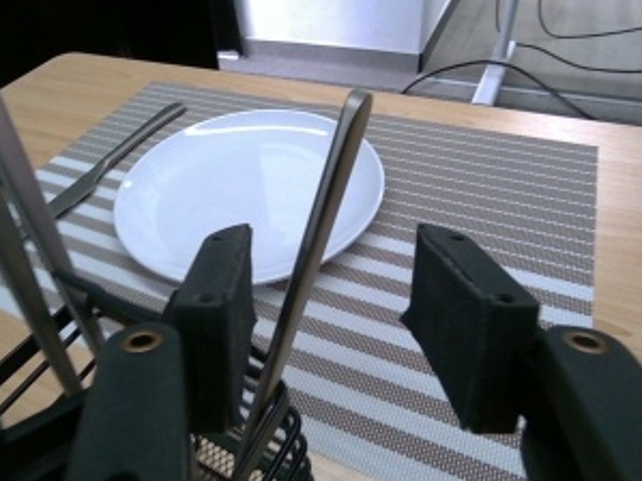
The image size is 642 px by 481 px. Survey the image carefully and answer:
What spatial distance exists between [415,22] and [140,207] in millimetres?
1529

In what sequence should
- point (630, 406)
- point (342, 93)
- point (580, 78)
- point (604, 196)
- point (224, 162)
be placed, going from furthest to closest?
point (580, 78) → point (342, 93) → point (224, 162) → point (604, 196) → point (630, 406)

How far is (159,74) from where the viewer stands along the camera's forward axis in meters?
0.525

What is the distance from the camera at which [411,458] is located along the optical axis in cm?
22.2

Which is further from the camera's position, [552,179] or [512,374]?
[552,179]

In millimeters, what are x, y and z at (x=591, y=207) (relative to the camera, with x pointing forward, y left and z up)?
(329, -184, 23)

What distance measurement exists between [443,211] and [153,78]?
14.55 inches

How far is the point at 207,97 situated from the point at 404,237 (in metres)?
0.276

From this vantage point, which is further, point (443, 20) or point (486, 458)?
point (443, 20)

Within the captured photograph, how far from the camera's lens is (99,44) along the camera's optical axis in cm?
142.3

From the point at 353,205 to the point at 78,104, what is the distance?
0.348 m

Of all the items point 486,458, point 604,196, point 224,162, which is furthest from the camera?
point 224,162

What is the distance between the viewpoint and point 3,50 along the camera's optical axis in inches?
45.85

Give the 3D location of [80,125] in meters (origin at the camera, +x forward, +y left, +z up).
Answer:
(0.456, 0.244, 0.116)

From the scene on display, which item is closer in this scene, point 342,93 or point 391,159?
point 391,159

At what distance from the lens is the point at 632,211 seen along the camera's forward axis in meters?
0.325

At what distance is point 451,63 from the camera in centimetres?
174.3

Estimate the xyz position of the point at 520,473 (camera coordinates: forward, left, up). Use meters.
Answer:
(0.215, -0.089, -0.105)

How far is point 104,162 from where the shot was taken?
1.302 feet

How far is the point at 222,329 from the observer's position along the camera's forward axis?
0.234 ft

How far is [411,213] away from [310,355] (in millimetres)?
131

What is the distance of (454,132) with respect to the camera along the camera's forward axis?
1.316ft

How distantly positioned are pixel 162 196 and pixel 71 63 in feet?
1.119
